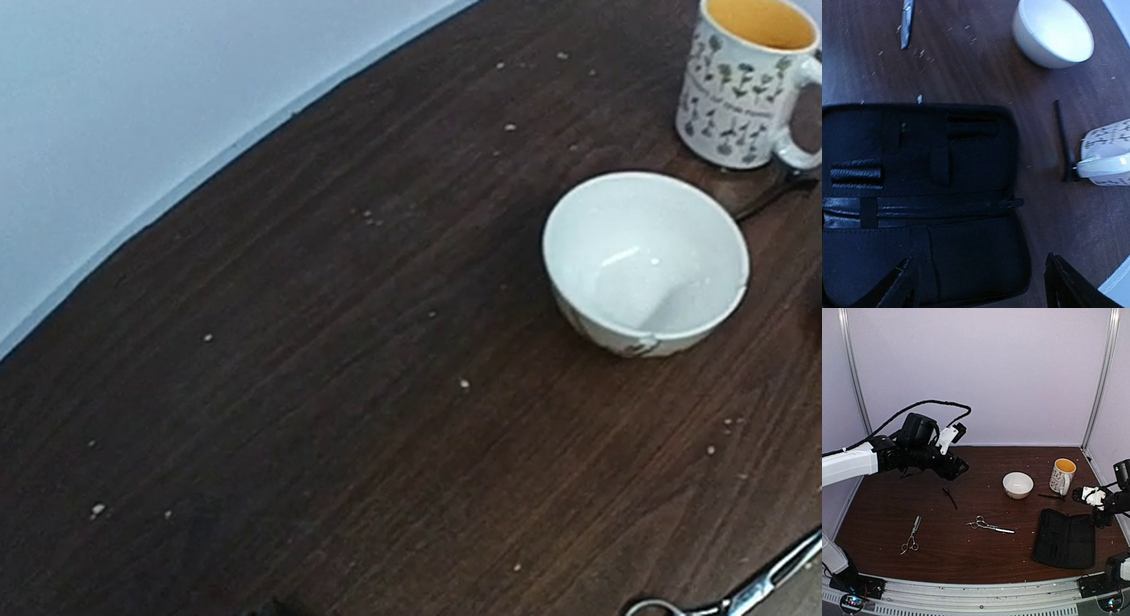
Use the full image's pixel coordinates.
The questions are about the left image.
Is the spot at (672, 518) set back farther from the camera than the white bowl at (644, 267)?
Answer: no
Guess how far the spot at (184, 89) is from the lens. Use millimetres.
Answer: 460 millimetres
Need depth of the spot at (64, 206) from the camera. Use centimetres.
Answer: 44 centimetres
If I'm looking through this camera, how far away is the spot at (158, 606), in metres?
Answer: 0.32 metres
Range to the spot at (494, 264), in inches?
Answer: 16 inches
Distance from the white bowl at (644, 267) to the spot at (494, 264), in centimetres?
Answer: 10 centimetres
